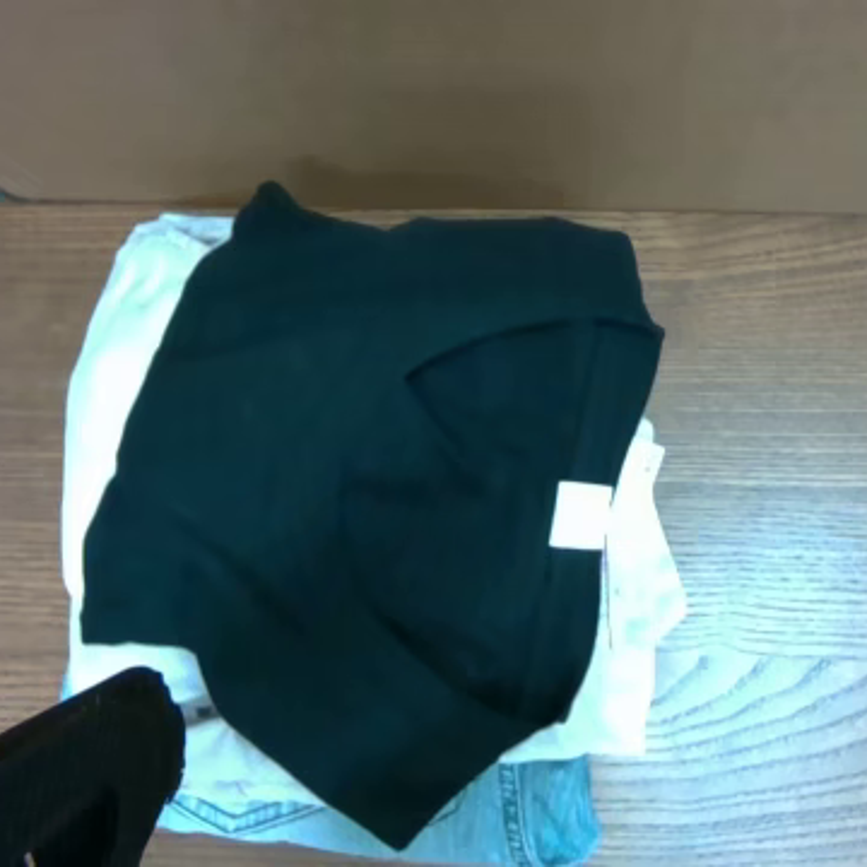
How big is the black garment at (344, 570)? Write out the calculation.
Actual span ≈ 23.4 cm
Opposite edges: (298, 777), (423, 220)
Span in pixels = √((423 − 298)² + (777 − 220)²) = 571 px
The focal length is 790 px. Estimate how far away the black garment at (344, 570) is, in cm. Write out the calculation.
Distance from the camera = focal length × actual span ÷ span in pixels = 790 × 23.4 ÷ 571 = 32.4 cm
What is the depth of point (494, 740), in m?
0.304
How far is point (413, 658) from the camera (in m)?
0.303
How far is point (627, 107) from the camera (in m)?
0.358
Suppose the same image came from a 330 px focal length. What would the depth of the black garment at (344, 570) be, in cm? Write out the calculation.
Distance from the camera = focal length × actual span ÷ span in pixels = 330 × 23.4 ÷ 571 = 13.5 cm
